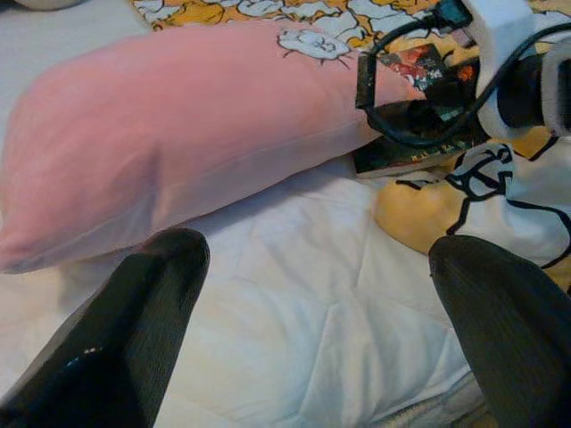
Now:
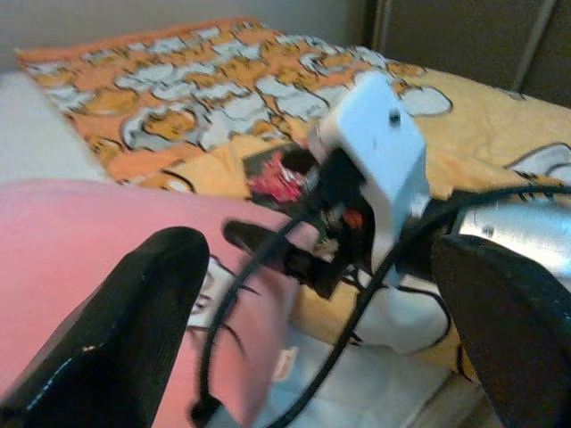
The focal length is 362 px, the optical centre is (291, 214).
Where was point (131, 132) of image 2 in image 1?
hidden
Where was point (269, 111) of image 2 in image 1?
[363, 31]
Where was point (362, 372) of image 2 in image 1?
hidden
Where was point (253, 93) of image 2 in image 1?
[345, 12]
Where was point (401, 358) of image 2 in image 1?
hidden
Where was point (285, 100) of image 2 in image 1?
[379, 19]
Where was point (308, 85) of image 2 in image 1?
[406, 6]
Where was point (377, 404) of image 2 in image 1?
hidden
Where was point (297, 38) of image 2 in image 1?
out of view
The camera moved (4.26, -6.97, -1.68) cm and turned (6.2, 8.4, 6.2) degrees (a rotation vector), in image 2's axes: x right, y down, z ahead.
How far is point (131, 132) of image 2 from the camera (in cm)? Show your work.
In image 1: hidden, so can't triangulate
Depth ≈ 70.8 cm
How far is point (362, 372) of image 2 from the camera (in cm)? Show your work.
In image 1: hidden, so can't triangulate
Depth ≈ 36.7 cm
